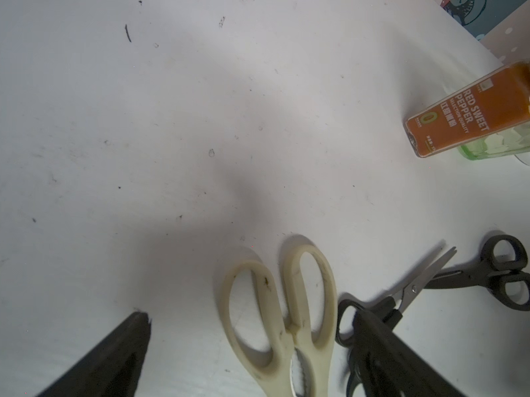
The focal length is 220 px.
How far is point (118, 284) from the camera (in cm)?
12.5
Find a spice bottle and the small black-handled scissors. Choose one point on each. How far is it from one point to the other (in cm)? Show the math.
Spice bottle: at (495, 106), depth ≈ 17.4 cm
Small black-handled scissors: at (493, 273), depth ≈ 22.4 cm
Offset in the image plane ≈ 14.9 cm
Depth offset = 22.4 - 17.4 = 5.0 cm
Straight-line distance = sqrt(offset in the image plane^2 + depth offset^2) = sqrt(14.9^2 + 5.0^2) = 15.7 cm
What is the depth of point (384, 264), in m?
0.19
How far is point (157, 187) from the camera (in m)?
0.14
